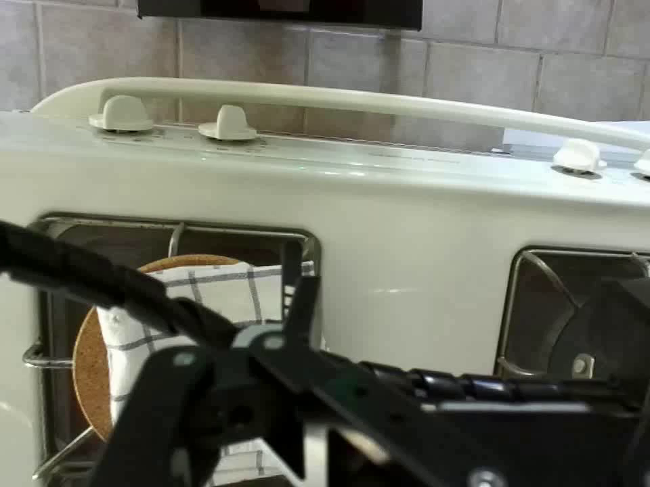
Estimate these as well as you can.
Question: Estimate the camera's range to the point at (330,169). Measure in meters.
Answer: Approximately 0.401 m.

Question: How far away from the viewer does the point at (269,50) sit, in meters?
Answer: Approximately 1.277 m.

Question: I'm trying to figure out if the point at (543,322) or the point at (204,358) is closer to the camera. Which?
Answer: The point at (204,358).

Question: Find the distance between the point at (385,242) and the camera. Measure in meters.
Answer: Approximately 0.406 m.

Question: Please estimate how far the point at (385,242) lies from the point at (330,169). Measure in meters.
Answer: Approximately 0.074 m.

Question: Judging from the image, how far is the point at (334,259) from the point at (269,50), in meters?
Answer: Approximately 1.016 m.

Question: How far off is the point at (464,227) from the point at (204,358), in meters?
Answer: Approximately 0.332 m.

